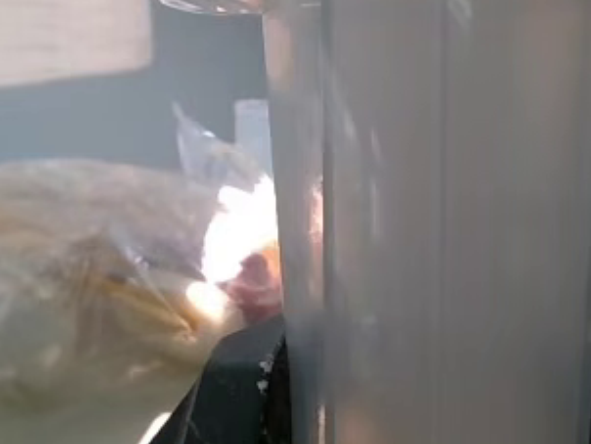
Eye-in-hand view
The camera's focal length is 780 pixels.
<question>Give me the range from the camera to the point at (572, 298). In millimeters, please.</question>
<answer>Approx. 78 mm</answer>
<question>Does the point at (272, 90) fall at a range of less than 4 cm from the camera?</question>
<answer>No</answer>
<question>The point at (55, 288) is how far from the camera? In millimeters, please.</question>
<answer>Approx. 453 mm</answer>
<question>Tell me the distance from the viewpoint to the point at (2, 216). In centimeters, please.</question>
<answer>Approx. 54.6 cm</answer>
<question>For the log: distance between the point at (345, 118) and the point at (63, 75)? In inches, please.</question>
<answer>Approx. 34.1 in</answer>
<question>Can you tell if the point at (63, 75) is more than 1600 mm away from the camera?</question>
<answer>No</answer>
